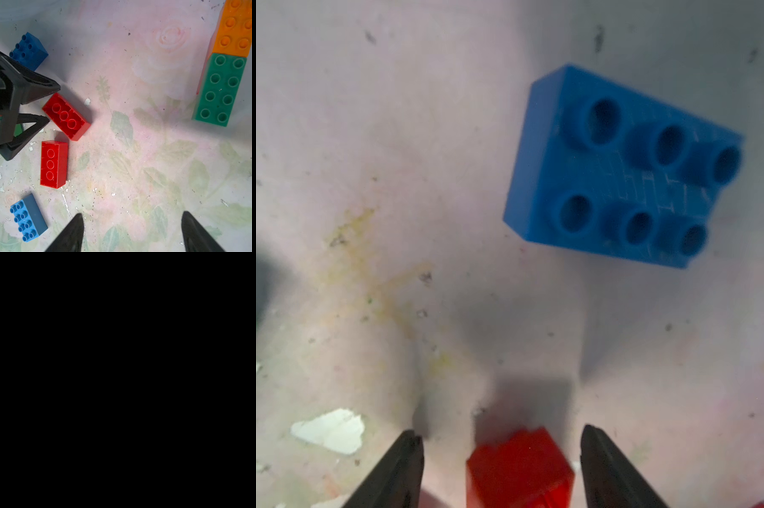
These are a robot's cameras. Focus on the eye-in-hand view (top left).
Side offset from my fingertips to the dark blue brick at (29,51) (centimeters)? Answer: left 15.2 cm
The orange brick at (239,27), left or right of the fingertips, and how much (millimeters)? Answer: right 104 mm
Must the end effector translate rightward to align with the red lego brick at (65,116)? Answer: no
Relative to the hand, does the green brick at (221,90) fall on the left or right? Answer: right
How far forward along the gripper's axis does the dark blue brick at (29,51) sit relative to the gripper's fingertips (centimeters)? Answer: 18.6 cm
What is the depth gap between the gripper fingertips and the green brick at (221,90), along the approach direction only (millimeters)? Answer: 88 mm
